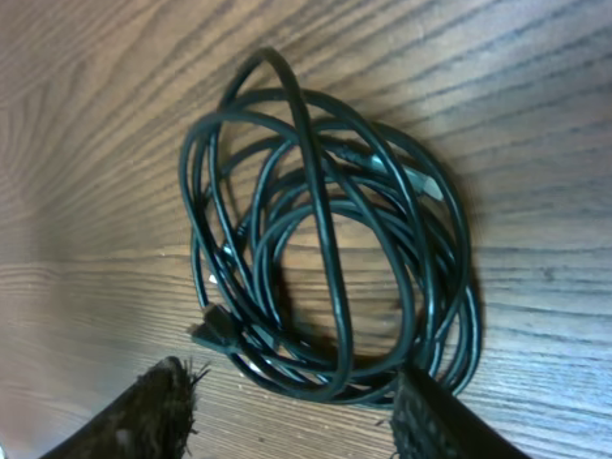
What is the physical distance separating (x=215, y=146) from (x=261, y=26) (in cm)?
5.7

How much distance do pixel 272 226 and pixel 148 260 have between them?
12.4 centimetres

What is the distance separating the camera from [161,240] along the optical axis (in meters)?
0.260

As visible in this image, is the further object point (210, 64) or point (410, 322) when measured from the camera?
point (210, 64)

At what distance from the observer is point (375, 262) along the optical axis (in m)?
0.181

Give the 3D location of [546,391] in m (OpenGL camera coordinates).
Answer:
(0.089, -0.060, -0.159)

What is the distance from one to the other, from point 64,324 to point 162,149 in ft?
0.817

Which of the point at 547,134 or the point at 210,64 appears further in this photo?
the point at 210,64

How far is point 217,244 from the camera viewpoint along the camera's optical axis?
0.218 m

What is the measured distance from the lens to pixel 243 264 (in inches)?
8.36

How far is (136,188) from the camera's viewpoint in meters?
0.256

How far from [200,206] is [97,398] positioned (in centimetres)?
29.6

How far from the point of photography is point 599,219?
131 millimetres

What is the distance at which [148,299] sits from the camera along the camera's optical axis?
11.45 inches

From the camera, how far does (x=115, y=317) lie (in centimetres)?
32.6

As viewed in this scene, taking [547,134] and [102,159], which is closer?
[547,134]

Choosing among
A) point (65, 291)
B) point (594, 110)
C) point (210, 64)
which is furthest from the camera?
point (65, 291)

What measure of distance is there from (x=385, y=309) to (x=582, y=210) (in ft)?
0.277

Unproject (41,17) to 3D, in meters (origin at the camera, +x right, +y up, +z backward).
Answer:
(-0.163, 0.131, -0.254)

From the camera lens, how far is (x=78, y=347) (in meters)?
0.386

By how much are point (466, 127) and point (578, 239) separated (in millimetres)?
51

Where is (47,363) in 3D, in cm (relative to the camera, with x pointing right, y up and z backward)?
(-27.8, -14.4, -44.8)

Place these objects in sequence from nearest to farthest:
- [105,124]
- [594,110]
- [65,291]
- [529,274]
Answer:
[594,110]
[529,274]
[105,124]
[65,291]
